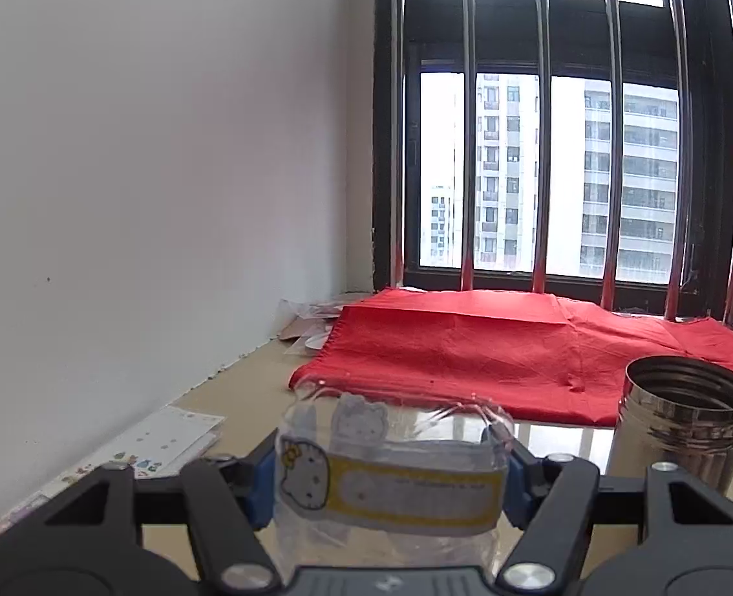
> Say whether point x=657, y=167 is located less than 40 centimetres from the camera that shot this.
Nope.
> Depth of point x=540, y=406 from the viewer?
Approximately 46.2 centimetres.
> Point x=425, y=152 from point x=441, y=96, distance?
Approximately 12.3 centimetres.
> What's the distance to point x=425, y=152 from the camera position?
Approximately 95.6 centimetres.
> Which sits further from the lens, point x=441, y=96 or point x=538, y=40?
Point x=441, y=96.
